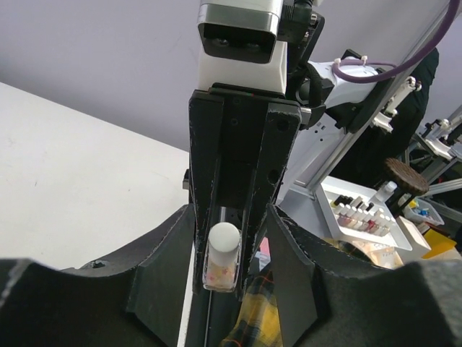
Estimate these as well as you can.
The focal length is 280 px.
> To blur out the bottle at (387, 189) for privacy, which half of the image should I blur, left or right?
right
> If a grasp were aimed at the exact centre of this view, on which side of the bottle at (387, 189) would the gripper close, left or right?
left
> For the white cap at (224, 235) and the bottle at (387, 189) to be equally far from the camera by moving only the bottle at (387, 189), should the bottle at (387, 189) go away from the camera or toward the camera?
toward the camera
